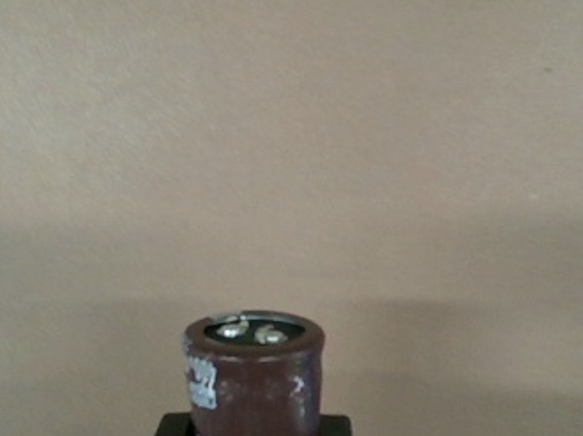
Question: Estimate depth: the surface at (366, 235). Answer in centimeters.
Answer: 22.3 centimeters.

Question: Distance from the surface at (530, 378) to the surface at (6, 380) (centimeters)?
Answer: 17.9 centimeters.

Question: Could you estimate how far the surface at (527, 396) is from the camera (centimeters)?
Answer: 22.0 centimeters.

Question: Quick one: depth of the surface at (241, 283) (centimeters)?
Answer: 22.9 centimeters.

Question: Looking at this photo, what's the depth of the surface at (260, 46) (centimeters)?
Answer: 22.3 centimeters.

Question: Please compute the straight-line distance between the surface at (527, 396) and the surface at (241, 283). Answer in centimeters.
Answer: 10.0 centimeters.

